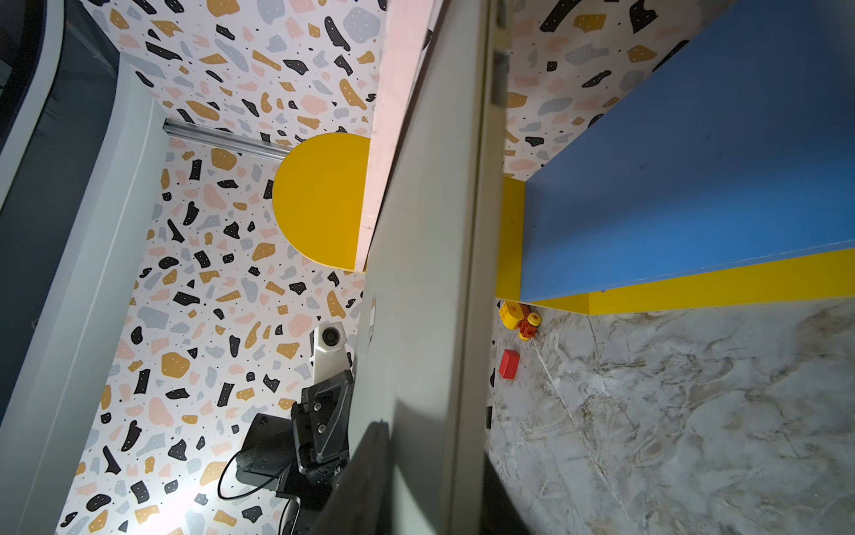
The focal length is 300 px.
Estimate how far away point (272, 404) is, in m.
0.753
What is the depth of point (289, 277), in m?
0.806
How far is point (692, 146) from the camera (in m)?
0.254
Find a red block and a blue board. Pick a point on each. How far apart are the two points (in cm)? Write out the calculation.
Red block: at (509, 364), depth ≈ 71.1 cm
Blue board: at (708, 179), depth ≈ 23.9 cm
Difference across the image ≈ 28.4 cm
Depth difference = 71.1 - 23.9 = 47.2 cm
Straight-line distance = √(difference across the image² + depth difference²) = √(28.4² + 47.2²) = 55.1 cm
